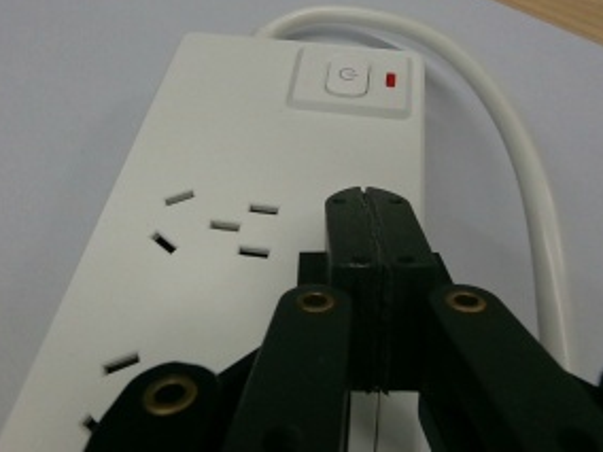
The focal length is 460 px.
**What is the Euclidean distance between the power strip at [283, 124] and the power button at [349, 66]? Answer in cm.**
3.1

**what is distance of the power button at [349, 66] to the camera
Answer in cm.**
15.0

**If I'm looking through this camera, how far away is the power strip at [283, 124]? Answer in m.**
0.140

